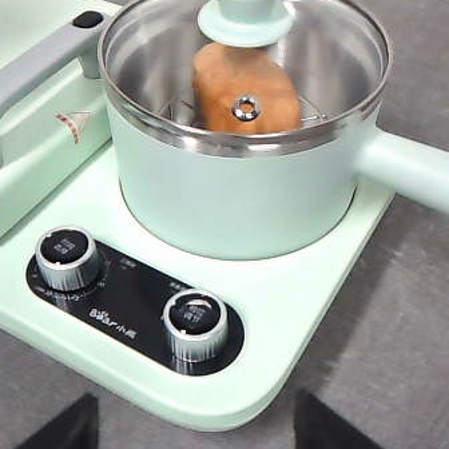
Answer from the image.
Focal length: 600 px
1. Hey, quick one: is the small steamer at [243, 175] or the orange-brown potato at [243, 91] farther from the gripper's fingertips?
(1) the small steamer (2) the orange-brown potato
2
2. Relative to the photo, should the lid at [249, 10] be pushed down or up so it arrives at the orange-brown potato at [243, 91]?
(1) down (2) up
1
3. Relative to the lid at [249, 10], is the gripper positioned on the left or the right in this image?
(1) left (2) right
1
